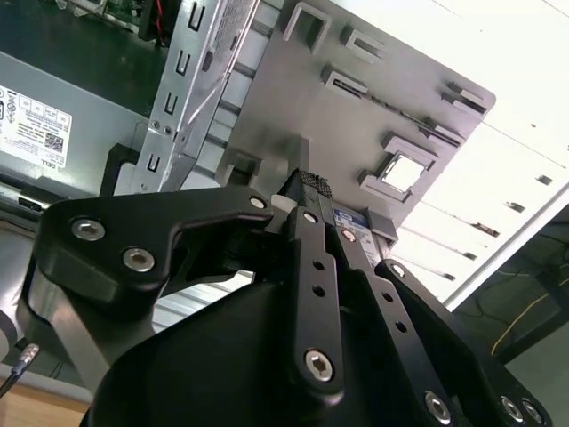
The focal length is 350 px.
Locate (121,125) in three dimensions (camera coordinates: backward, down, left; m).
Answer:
(-0.203, -0.049, 0.094)

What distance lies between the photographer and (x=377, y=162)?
0.37 metres

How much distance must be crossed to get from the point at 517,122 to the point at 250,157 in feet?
0.90

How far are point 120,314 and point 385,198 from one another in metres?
0.35

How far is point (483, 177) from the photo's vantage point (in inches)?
15.15

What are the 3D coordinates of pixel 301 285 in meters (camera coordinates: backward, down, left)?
(-0.086, 0.018, -0.005)

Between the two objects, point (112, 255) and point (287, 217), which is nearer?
point (112, 255)

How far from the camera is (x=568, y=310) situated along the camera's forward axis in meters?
1.30

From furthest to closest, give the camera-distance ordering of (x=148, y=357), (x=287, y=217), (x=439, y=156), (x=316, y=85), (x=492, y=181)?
(x=492, y=181)
(x=439, y=156)
(x=316, y=85)
(x=287, y=217)
(x=148, y=357)

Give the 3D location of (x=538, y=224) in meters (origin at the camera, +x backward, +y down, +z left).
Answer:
(-0.412, 0.016, -0.302)

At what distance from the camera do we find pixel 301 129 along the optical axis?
0.36 meters

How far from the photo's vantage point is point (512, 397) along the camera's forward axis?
84mm

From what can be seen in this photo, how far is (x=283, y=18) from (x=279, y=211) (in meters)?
0.24

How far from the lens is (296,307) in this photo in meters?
0.08

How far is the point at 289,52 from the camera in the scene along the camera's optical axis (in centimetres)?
31.8

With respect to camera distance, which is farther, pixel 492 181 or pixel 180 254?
pixel 492 181

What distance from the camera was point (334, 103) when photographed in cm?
34.0

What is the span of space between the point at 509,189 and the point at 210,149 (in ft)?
1.10

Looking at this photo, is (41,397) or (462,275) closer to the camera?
(462,275)

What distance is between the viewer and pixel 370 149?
363 millimetres

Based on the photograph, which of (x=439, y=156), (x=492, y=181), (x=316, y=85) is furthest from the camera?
(x=492, y=181)

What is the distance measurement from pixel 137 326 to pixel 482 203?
1.378 ft

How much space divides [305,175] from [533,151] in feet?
1.07
